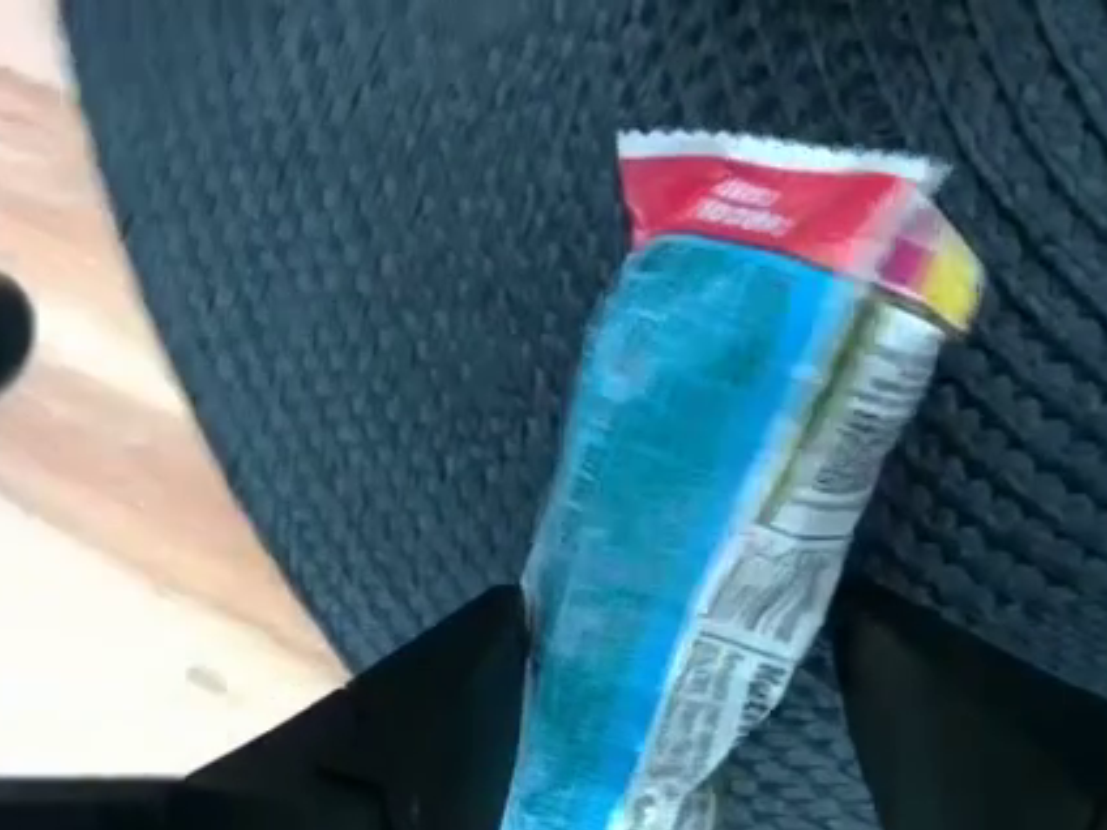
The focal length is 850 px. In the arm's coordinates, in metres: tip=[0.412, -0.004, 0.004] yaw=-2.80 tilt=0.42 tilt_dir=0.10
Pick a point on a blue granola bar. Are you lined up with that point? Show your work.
Blue granola bar: at (721, 497)
Where the gripper would land: (688, 625)
Offset right in the image ~ 0.007 m
Offset up in the image ~ 0.020 m
Image right, in the arm's axes = (cos(yaw), sin(yaw)) = (cos(-2.80), sin(-2.80)) = (-0.942, -0.335)
Image up, in the arm's axes = (-sin(yaw), cos(yaw)) = (0.335, -0.942)
Move = offset right * image right + offset up * image up = 0.007 * (-0.942, -0.335) + 0.020 * (0.335, -0.942) = (0.000, -0.021) m
New position = tip + move = (0.412, -0.004) + (0.000, -0.021) = (0.412, -0.025) m
Distance to move = sqrt(0.000**2 + (-0.021)**2) = 0.021 m
Lined up (within 0.02 m)? 0.021 >= 0.02, so no
